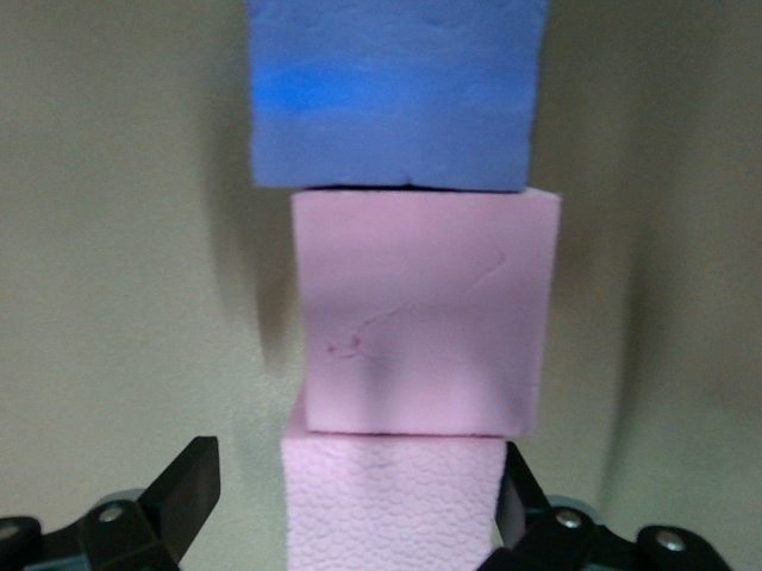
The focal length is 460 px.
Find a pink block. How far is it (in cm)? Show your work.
Position in the image: (424, 286)
Endpoints: (304, 312), (547, 312)
Apparent size = 547 - 304 = 243 px
Physical size ~ 5.8 cm
Depth = focal length * physical size / apparent size = 460 * 5.8 / 243 = 11.0 cm
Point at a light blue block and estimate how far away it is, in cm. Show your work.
Position in the image: (376, 92)
Endpoints: (253, 95), (535, 95)
Apparent size = 535 - 253 = 282 px
Physical size ~ 5.9 cm
Depth = focal length * physical size / apparent size = 460 * 5.9 / 282 = 9.6 cm
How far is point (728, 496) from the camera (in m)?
0.197
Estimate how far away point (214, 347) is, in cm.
17.8
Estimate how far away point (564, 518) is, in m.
0.105
